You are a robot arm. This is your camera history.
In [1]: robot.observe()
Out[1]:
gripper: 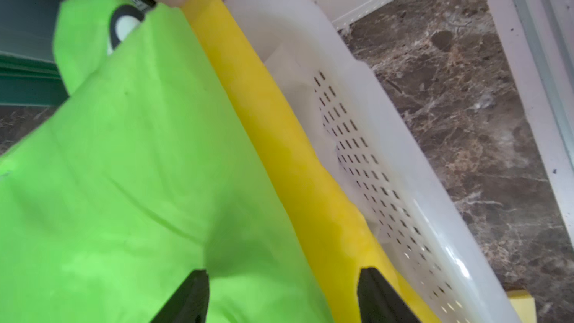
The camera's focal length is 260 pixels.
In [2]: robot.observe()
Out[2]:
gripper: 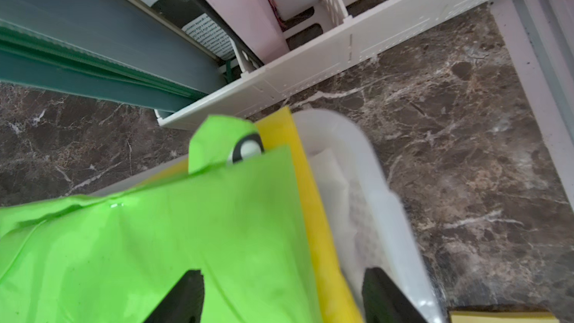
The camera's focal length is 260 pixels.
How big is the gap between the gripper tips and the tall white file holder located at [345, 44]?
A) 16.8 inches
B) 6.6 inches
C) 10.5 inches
B
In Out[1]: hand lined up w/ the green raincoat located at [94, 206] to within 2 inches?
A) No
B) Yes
A
